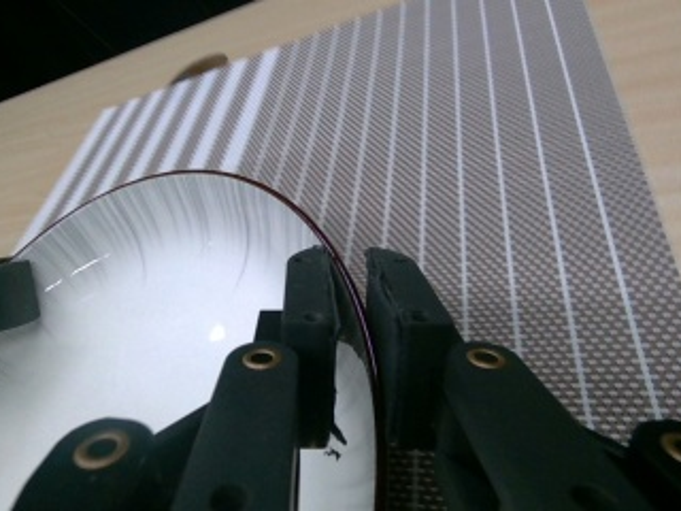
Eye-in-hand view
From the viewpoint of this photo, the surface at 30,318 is 164 mm away.
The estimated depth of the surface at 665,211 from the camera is 129 mm.
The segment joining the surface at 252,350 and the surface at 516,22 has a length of 194 mm.
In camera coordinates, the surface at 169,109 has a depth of 284 mm.
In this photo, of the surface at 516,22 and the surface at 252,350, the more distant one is the surface at 516,22.
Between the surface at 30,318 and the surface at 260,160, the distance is 115 mm.
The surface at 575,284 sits 126 mm from the camera.
